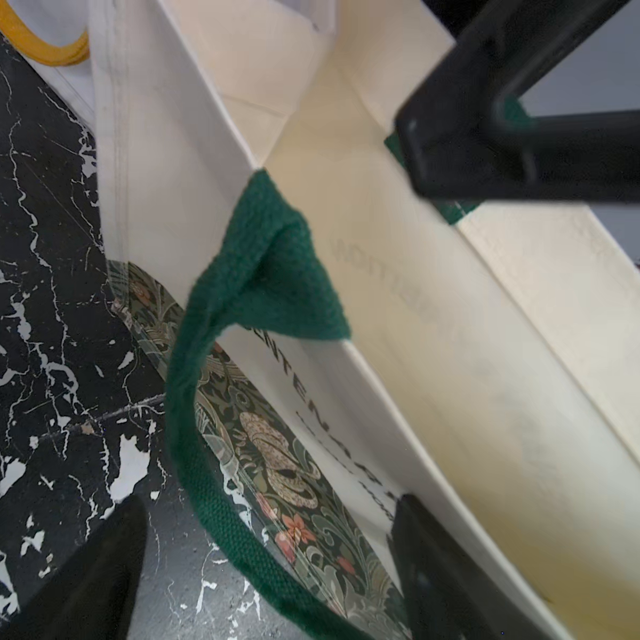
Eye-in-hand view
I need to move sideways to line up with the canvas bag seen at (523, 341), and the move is 10.7 centimeters to the right.
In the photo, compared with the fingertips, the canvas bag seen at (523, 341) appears higher.
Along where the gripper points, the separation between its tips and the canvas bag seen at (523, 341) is 6.8 centimeters.
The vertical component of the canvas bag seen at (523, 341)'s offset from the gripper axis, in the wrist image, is 0.9 centimeters up.
